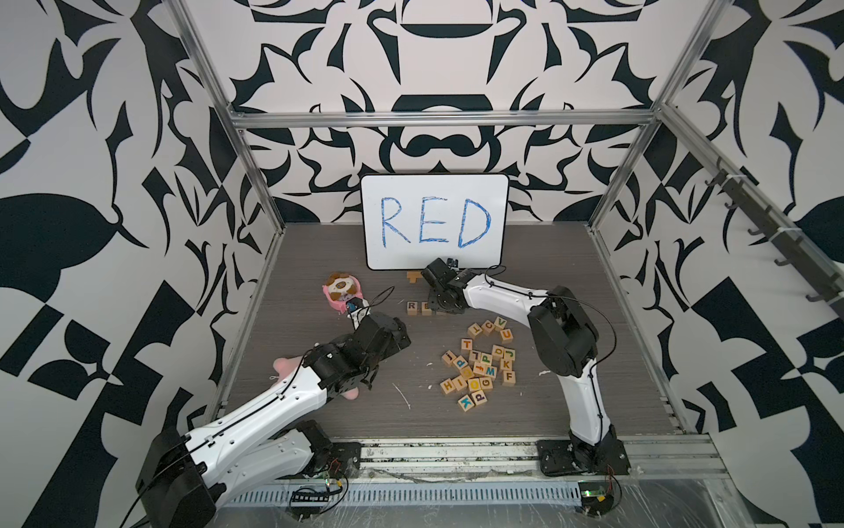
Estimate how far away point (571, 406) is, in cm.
63.2
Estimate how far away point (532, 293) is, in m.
0.592
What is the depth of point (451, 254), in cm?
101.3
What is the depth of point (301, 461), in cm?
61.6
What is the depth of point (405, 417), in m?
0.822
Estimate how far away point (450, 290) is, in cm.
73.1
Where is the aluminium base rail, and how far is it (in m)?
(689, 458), 0.774 m
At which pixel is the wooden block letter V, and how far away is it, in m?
(498, 326), 0.948 m
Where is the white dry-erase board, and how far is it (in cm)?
(409, 222), 97.4 cm
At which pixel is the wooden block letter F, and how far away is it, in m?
(509, 379), 0.850 m
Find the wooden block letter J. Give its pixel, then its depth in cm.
(449, 357), 88.6 cm
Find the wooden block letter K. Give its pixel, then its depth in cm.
(466, 402), 81.2 cm
